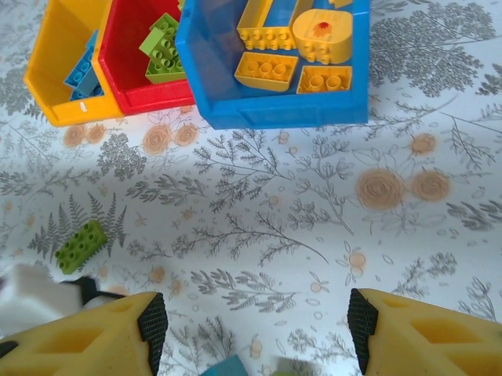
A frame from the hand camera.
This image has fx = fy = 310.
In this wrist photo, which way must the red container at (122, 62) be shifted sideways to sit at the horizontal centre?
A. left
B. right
B

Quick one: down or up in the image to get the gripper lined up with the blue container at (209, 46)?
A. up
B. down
A

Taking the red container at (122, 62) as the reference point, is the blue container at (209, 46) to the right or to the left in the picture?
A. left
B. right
B

